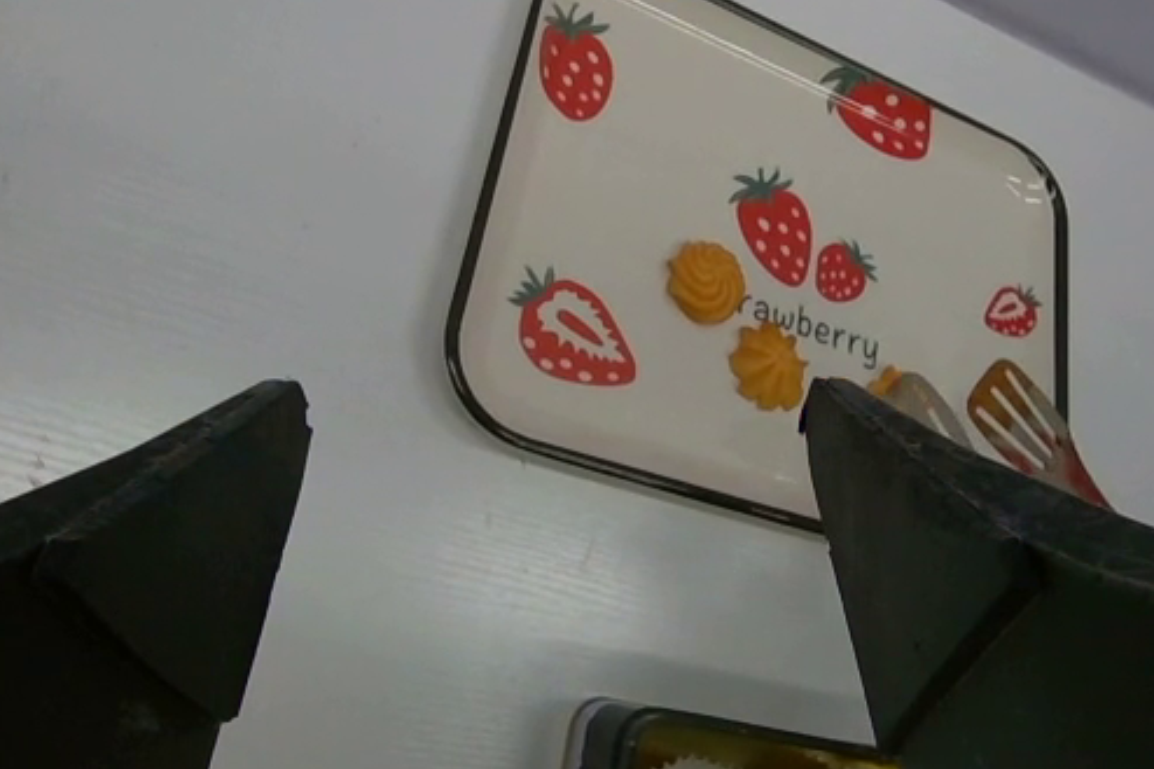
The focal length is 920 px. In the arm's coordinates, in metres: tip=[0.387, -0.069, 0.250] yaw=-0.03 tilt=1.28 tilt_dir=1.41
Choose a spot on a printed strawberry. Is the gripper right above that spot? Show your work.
Printed strawberry: at (571, 335)
Where the gripper would land: (332, 536)
Offset right in the picture: about 0.096 m
Offset up in the picture: about 0.092 m
Picture right, in the arm's axes = (cos(yaw), sin(yaw)) = (cos(-0.03), sin(-0.03)) = (1.000, -0.030)
Picture up, in the arm's axes = (-sin(yaw), cos(yaw)) = (0.030, 1.000)
Move = offset right * picture right + offset up * picture up = 0.096 * (1.000, -0.030) + 0.092 * (0.030, 1.000) = (0.099, 0.089) m
New position = tip + move = (0.387, -0.069) + (0.099, 0.089) = (0.486, 0.020) m
Length of the move = sqrt(0.099^2 + 0.089^2) = 0.133 m
Lined up (within 0.02 m)? 0.133 >= 0.02, so no
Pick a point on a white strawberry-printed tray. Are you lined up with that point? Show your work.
White strawberry-printed tray: at (727, 218)
Where the gripper would land: (332, 536)
Offset right in the picture: about 0.180 m
Offset up in the picture: about 0.164 m
Picture right, in the arm's axes = (cos(yaw), sin(yaw)) = (cos(-0.03), sin(-0.03)) = (1.000, -0.030)
Picture up, in the arm's axes = (-sin(yaw), cos(yaw)) = (0.030, 1.000)
Move = offset right * picture right + offset up * picture up = 0.180 * (1.000, -0.030) + 0.164 * (0.030, 1.000) = (0.185, 0.159) m
New position = tip + move = (0.387, -0.069) + (0.185, 0.159) = (0.572, 0.090) m
Length of the move = sqrt(0.185^2 + 0.159^2) = 0.244 m
Lined up (within 0.02 m)? 0.244 >= 0.02, so no
